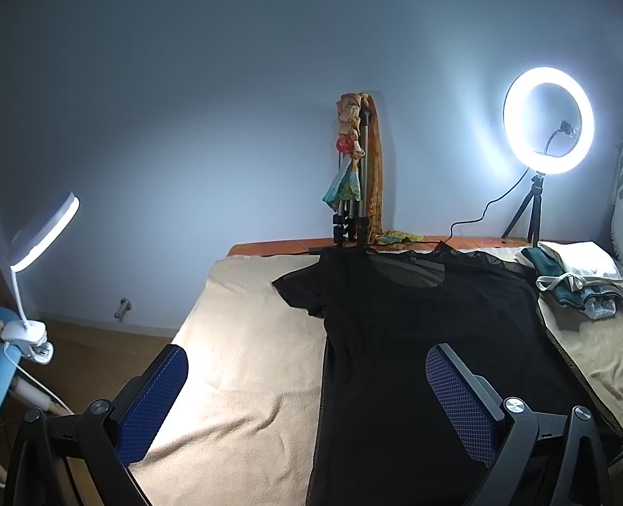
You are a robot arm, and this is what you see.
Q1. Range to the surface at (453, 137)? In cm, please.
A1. 53.2

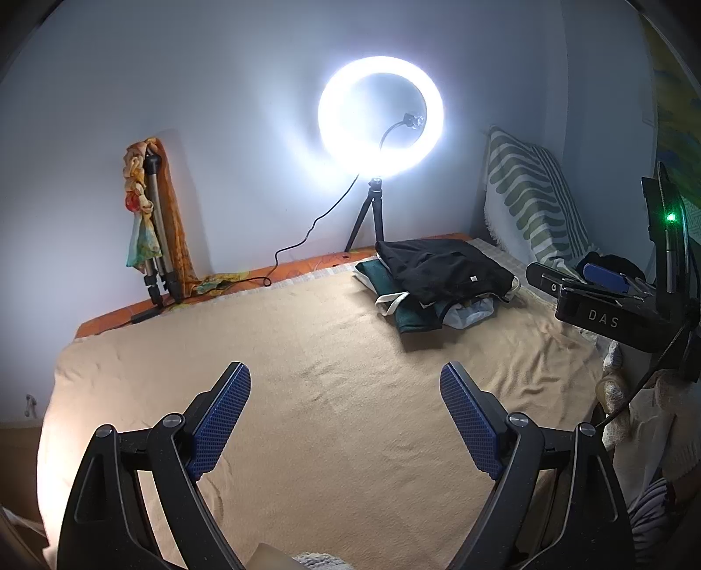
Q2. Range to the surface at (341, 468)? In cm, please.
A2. 23.4

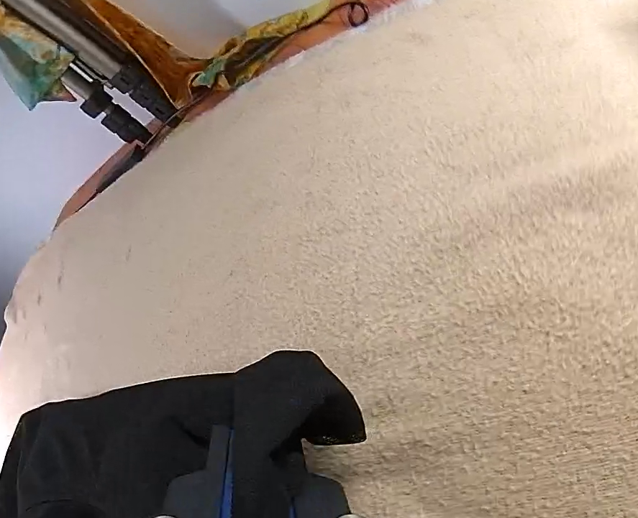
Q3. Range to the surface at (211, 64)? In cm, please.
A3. 32.7

